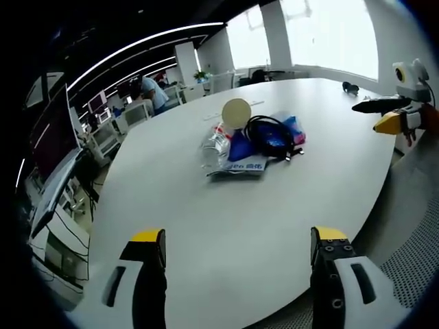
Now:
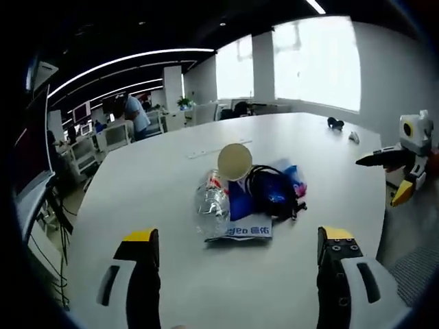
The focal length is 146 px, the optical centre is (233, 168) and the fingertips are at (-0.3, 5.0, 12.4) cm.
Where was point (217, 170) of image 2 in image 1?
[222, 122]
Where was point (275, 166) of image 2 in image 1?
[275, 117]
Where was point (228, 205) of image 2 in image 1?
[229, 147]
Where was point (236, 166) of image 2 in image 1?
[237, 117]
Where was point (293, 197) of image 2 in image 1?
[290, 143]
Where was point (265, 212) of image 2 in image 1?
[261, 153]
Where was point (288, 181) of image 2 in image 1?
[287, 130]
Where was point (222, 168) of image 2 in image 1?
[225, 119]
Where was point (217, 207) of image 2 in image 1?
[217, 146]
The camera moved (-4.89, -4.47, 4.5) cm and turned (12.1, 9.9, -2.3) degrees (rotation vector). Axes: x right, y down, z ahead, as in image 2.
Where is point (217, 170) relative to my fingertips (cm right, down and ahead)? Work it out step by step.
Match in image 1: (222, 122)
Lens distortion: small
With the camera's turn undone = (222, 122) rotated by (-12.1, -9.9, 2.3) degrees = (198, 153)
Shift in x = 198 - 217 = -19 px
Pixels from centre = 198 - 233 = -35 px
Depth = (focal length * move right - pixels from centre * move ahead) / shift = (146 * (-4.89) - (-35) * 4.5) / (-19) = (-713.94 - (-157.5)) / (-19) = -556.44 / (-19) = 29.3 cm
Right of the camera = (x - centre x) * depth / focal length = (217 - 233) * 29.3 / 146 = -3.2 cm
Down from the camera = (y - centre y) * depth / focal length = (170 - 168) * 29.3 / 146 = 0.4 cm
From the fingertips = (right, down, depth) - fingertips = (-3.2, 0.4, 29.3) - (-0.3, 5.0, 12.4) = (-2.9, -4.6, 16.9) cm
Is that point where the fingertips would close? no
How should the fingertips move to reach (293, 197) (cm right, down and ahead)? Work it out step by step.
Match in image 1: (290, 143)
Lens distortion: small
With the camera's turn undone = (290, 143) rotated by (-12.1, -9.9, 2.3) degrees = (262, 176)
Shift in x = 262 - 293 = -31 px
Pixels from centre = 262 - 233 = 29 px
Depth = (focal length * move right - pixels from centre * move ahead) / shift = (146 * (-4.89) - 29 * 4.5) / (-31) = (-713.94 - 130.5) / (-31) = -844.44 / (-31) = 27.2 cm
Right of the camera ≈ 12.2 cm
Down from the camera ≈ 5.8 cm
From the fingertips = (right, down, depth) - fingertips = (12.2, 5.8, 27.2) - (-0.3, 5.0, 12.4) = (12.5, 0.8, 14.8) cm
Is that point where the fingertips would close? no
